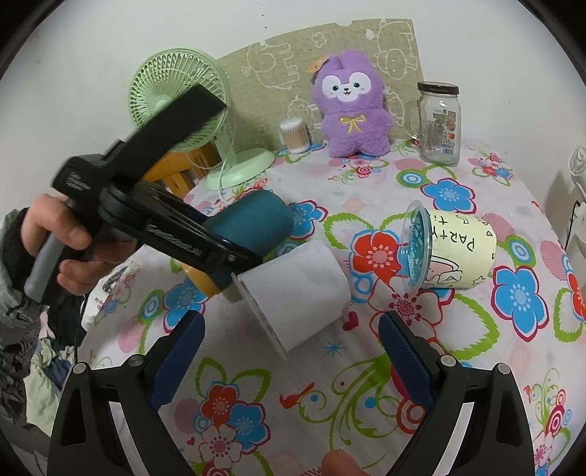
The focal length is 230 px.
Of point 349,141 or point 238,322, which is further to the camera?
point 349,141

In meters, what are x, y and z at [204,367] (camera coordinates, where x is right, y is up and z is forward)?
(-0.082, -0.112, 0.183)

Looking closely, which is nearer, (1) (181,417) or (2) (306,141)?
(1) (181,417)

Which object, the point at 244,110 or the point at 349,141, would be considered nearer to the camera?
the point at 349,141

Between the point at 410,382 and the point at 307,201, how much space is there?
285 millimetres

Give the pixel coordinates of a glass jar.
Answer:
(439, 124)

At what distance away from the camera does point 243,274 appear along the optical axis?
147 millimetres

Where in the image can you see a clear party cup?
(448, 252)

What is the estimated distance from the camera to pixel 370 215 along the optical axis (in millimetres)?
267

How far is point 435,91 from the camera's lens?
0.224 meters

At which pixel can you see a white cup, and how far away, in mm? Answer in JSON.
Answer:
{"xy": [299, 289], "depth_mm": 143}

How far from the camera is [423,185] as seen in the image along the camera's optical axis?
0.281 metres

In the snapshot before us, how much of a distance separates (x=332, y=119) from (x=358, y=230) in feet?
0.793

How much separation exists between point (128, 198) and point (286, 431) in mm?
186

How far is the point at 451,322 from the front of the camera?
0.146 metres

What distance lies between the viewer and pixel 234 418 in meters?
0.142

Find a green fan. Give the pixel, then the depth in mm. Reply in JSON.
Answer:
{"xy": [162, 101], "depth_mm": 278}

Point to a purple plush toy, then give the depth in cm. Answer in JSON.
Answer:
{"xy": [353, 109], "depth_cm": 32.9}

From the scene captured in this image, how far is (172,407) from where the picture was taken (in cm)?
15.5

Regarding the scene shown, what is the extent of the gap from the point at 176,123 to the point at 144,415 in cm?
14.2

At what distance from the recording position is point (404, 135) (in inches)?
16.20

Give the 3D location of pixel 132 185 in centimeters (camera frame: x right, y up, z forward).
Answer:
(-9.8, 4.0, 10.9)
